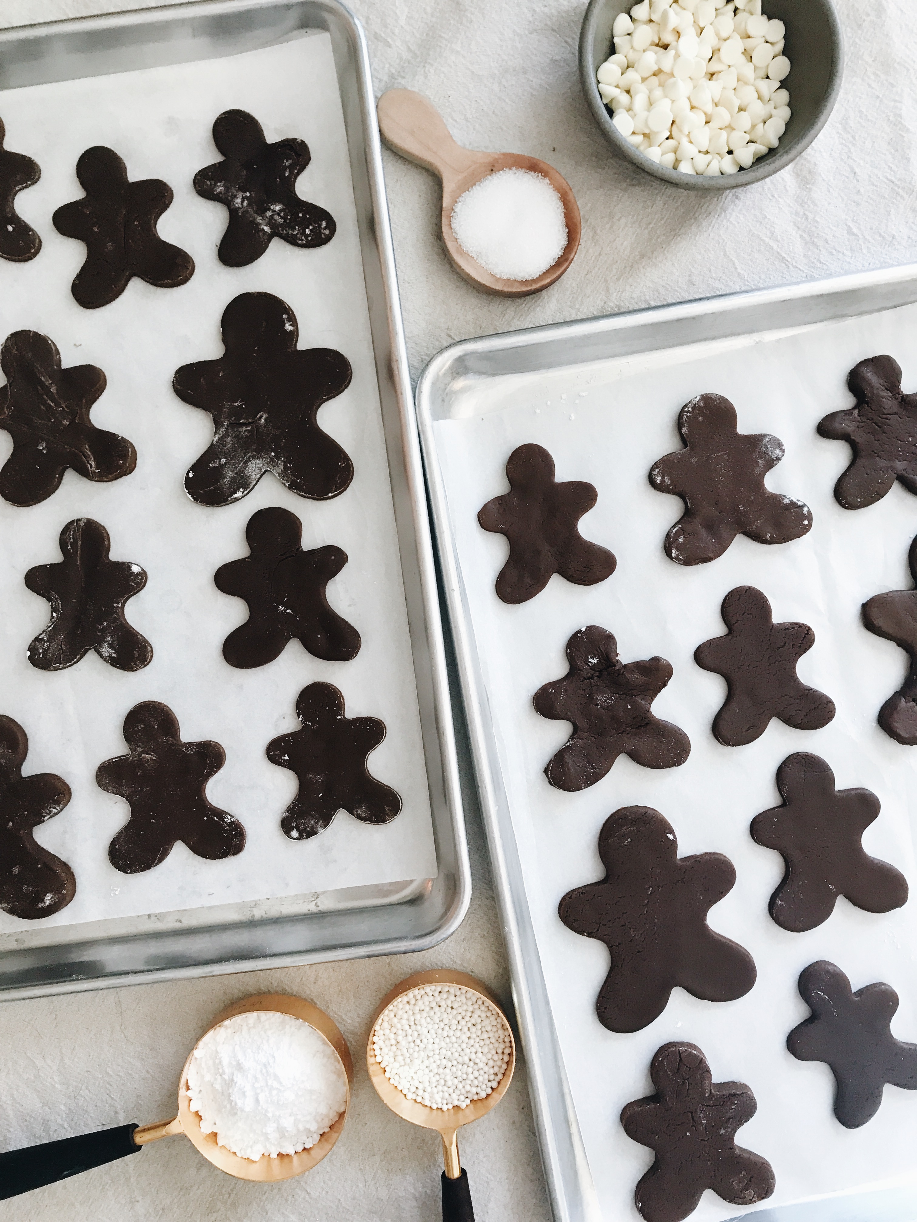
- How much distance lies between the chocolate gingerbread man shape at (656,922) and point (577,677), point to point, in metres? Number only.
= 0.118
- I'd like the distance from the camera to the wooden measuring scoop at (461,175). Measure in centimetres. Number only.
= 51.2
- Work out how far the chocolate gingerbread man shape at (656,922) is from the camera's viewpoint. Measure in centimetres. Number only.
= 50.5
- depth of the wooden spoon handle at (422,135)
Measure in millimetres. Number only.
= 511
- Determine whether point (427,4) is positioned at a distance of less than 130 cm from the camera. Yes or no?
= yes
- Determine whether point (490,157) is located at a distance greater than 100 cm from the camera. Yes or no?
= no
